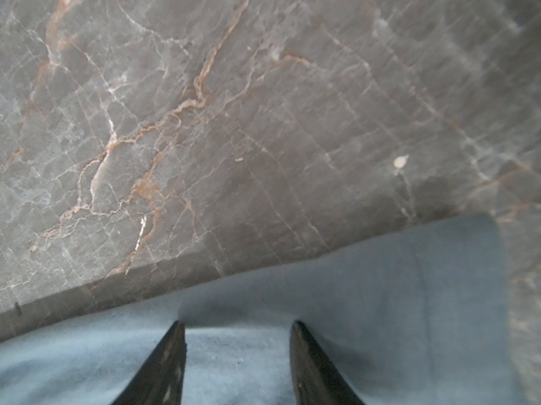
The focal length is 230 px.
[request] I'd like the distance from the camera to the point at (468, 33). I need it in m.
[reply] 0.081 m.
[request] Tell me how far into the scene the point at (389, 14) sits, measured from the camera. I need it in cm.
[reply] 8.2 cm.
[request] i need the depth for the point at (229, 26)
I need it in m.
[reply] 0.089 m.
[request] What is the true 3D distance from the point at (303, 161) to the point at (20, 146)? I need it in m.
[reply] 0.154 m.
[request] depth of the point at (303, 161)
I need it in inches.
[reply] 3.6 in.
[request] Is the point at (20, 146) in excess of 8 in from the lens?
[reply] No.
